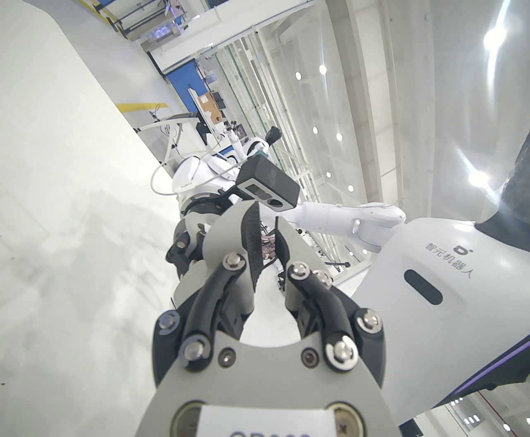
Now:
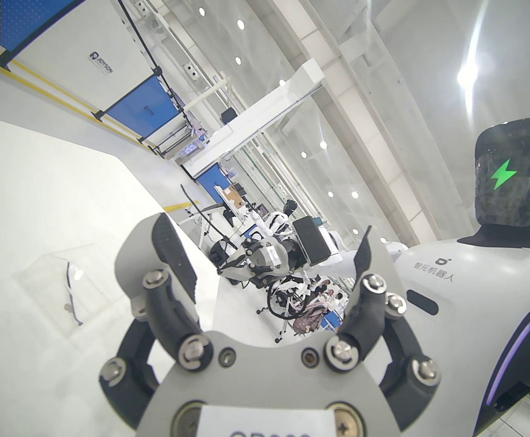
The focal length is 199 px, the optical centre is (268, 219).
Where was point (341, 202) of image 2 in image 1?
[323, 141]
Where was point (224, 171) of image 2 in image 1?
[201, 72]
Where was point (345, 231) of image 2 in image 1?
[318, 173]
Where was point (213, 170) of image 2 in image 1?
[188, 67]
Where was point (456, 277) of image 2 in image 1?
[475, 273]
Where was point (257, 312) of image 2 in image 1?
hidden
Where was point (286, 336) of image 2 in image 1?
hidden
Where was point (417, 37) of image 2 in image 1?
out of view
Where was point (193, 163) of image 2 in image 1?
[164, 52]
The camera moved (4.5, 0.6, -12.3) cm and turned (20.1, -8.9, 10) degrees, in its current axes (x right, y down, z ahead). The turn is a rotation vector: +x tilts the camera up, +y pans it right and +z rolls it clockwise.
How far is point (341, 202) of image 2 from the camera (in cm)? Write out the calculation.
In image 1: (323, 141)
Lens distortion: small
With the camera's turn undone = (323, 141) rotated by (-20.1, 8.9, -10) degrees = (344, 202)
Disparity in x = 344 − 341 = 3 px, too small to triangulate
Depth by eye ≈ 588.8 cm
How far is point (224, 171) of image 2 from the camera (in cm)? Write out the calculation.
In image 1: (201, 72)
Lens distortion: small
With the camera's turn undone = (201, 72) rotated by (-20.1, 8.9, -10) degrees = (227, 172)
Disparity in x = 227 − 224 = 3 px, too small to triangulate
Depth by eye ≈ 589.7 cm
